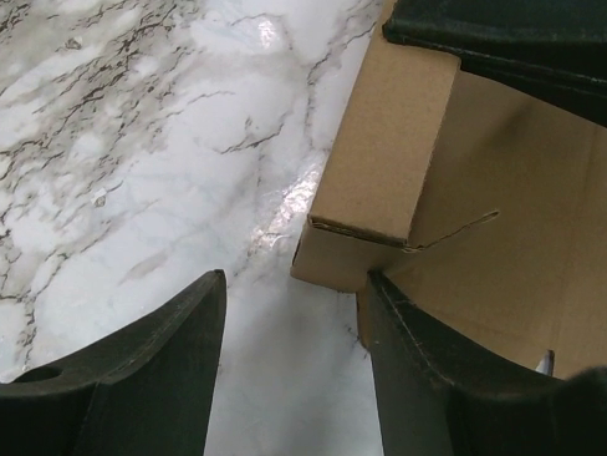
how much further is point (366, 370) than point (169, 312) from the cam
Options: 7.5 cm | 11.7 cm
7.5 cm
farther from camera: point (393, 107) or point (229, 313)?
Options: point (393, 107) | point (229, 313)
point (229, 313)
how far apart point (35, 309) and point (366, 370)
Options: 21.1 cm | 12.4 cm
12.4 cm
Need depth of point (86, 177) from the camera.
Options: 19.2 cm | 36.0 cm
19.2 cm
